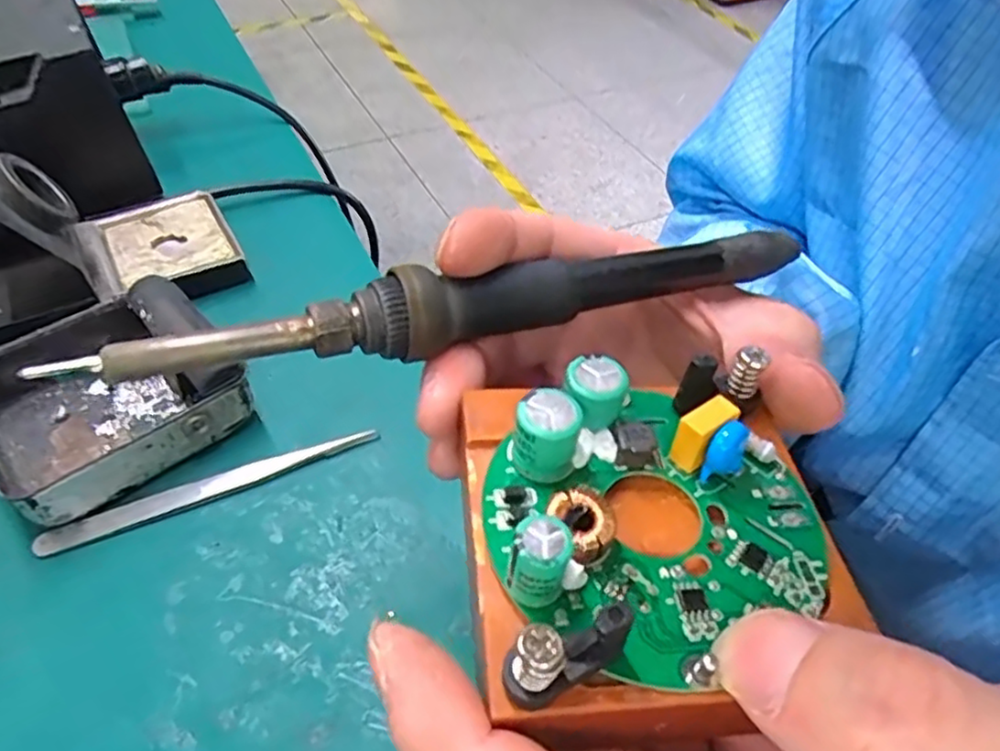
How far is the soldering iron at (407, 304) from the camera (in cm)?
16.8
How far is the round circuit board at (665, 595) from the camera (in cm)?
12.9
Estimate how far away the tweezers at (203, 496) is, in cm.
26.9
